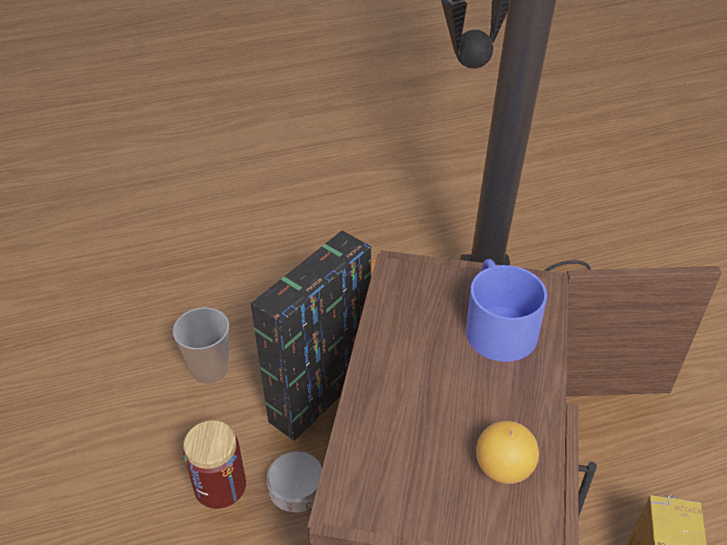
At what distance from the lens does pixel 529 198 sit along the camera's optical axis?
1.668 m

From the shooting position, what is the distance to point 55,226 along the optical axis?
161.4 centimetres

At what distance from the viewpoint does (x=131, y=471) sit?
122.2cm

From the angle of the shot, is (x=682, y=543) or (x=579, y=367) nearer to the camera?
(x=682, y=543)

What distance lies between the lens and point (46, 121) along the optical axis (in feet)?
6.142

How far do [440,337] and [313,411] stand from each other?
0.310 metres

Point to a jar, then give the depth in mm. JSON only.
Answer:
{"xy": [214, 464], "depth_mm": 1099}

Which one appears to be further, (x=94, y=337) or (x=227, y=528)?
(x=94, y=337)

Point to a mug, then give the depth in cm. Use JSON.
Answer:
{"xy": [509, 302], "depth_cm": 106.6}

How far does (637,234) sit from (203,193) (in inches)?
34.23

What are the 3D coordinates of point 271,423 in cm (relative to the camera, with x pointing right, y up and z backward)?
(-14.4, -23.6, -127.8)

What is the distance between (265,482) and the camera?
1.208 m

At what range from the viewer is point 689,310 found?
1.176 m

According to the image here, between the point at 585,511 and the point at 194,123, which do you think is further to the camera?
the point at 194,123

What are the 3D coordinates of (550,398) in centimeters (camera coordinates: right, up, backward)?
(22.2, -15.0, -97.5)

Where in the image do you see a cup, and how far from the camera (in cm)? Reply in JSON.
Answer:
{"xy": [201, 335], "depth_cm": 134.8}

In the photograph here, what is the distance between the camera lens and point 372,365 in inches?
39.83

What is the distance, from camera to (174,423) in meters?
1.282

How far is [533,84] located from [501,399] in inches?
15.45

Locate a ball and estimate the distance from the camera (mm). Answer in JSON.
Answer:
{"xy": [475, 49], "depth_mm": 1412}

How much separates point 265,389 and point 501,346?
0.391 meters
